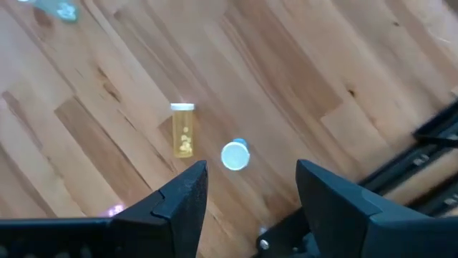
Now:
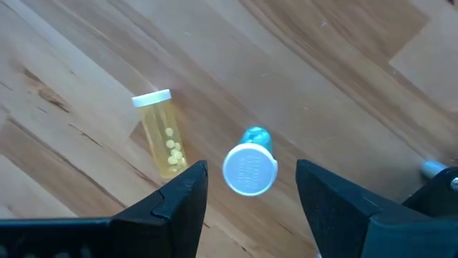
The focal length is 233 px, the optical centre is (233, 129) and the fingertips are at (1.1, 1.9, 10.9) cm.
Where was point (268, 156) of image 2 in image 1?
[246, 150]
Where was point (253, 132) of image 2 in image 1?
[238, 140]
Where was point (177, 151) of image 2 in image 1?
[187, 143]
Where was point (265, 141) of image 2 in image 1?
[245, 145]
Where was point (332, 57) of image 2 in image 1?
[291, 108]
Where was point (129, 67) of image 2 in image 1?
[170, 84]
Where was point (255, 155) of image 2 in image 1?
[239, 149]
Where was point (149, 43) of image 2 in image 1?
[187, 73]
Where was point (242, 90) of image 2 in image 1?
[236, 114]
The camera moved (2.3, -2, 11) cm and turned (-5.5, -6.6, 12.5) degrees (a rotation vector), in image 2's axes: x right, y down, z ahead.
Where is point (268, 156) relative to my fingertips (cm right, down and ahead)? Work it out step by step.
Match in image 1: (246, 150)
Lens distortion: small
With the camera's turn undone = (246, 150) rotated by (5.5, 6.6, -12.5) degrees = (275, 122)
Shift in y = 122 - 156 = -34 px
Pixels from centre = 122 - 129 = -7 px
Depth = (focal length * move down - pixels from centre * move ahead) / shift = (233 * (-2) - (-7) * 11) / (-34) = (-466 - (-77)) / (-34) = -389 / (-34) = 11.4 cm
Right of the camera = (x - centre x) * depth / focal length = (268 - 233) * 11.4 / 233 = 1.7 cm
Down from the camera = (y - centre y) * depth / focal length = (156 - 129) * 11.4 / 233 = 1.3 cm
Offset = (right, down, depth) - fingertips = (1.7, 1.3, 11.4) - (1.1, 1.9, 10.9) = (0.6, -0.6, 0.5) cm
If I closed now, would that point be between the fingertips? maybe
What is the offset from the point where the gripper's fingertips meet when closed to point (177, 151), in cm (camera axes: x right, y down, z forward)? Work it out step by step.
Match in image 1: (187, 143)
Lens distortion: small
With the camera's turn undone = (187, 143) rotated by (5.5, 6.6, -12.5) degrees = (216, 127)
Shift in x = 216 - 177 = 39 px
Pixels from centre = 216 - 233 = -17 px
Depth = (focal length * move right - pixels from centre * move ahead) / shift = (233 * 2.3 - (-17) * 11) / 39 = (535.9 - (-187)) / 39 = 722.9 / 39 = 18.5 cm
Right of the camera = (x - centre x) * depth / focal length = (177 - 233) * 18.5 / 233 = -4.4 cm
Down from the camera = (y - centre y) * depth / focal length = (151 - 129) * 18.5 / 233 = 1.7 cm
Offset = (right, down, depth) - fingertips = (-4.4, 1.7, 18.5) - (1.1, 1.9, 10.9) = (-5.5, -0.2, 7.6) cm
If I closed now, would that point be between the fingertips? no
